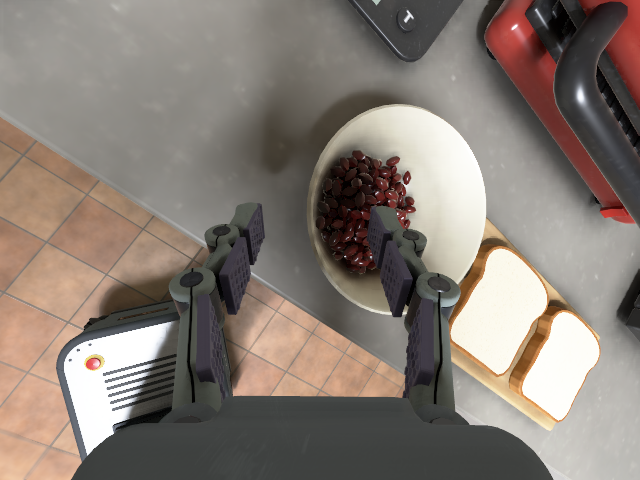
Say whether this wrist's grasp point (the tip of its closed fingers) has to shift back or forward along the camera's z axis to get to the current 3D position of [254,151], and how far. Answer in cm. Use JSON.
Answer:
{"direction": "forward", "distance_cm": 6.7}

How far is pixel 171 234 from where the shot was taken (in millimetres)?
995

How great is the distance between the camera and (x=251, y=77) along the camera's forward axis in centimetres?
20.2

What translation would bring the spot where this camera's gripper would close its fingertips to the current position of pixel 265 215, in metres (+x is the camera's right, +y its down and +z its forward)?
(-0.042, -0.018, 0.073)

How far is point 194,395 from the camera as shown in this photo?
6.8cm

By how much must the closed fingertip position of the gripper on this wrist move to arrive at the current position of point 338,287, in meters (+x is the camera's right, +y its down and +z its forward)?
(0.013, 0.031, 0.026)

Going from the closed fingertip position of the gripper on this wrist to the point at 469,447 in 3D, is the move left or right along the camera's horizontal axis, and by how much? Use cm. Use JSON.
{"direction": "right", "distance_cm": 2.6}

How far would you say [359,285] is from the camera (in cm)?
20.1

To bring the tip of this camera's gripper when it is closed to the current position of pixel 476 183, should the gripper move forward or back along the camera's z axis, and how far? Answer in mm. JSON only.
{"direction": "forward", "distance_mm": 57}

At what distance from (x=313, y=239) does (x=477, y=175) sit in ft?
0.44

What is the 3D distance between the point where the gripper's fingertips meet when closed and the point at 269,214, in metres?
0.09

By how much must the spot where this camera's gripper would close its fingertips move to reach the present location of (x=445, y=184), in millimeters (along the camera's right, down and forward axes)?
(104, -43, 76)

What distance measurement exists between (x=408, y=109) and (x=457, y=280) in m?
0.12

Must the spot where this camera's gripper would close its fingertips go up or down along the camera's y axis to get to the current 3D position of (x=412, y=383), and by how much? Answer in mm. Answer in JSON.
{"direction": "down", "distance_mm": 43}

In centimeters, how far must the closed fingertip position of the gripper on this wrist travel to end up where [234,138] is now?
11.6

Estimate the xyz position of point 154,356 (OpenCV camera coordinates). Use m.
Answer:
(-0.491, 0.345, 0.786)

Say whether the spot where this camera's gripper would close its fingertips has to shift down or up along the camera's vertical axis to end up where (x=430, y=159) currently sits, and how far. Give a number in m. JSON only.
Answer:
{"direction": "up", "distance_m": 0.062}

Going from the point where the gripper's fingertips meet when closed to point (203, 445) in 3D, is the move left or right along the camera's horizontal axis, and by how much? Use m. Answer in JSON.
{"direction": "left", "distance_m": 0.017}

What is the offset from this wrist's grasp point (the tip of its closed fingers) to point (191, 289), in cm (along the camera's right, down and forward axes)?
(-4.1, 1.8, -5.1)
